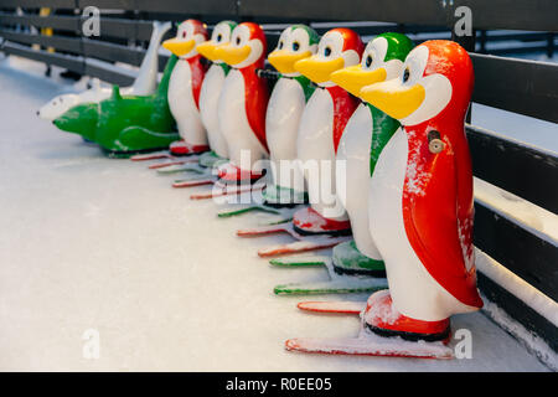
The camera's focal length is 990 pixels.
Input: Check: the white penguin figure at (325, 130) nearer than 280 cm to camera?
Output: No.
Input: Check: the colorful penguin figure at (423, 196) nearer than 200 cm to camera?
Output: No.
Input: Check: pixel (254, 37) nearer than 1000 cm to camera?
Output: Yes.
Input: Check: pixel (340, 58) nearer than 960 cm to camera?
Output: Yes.
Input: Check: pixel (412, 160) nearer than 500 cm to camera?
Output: Yes.
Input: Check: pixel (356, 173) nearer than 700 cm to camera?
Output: Yes.
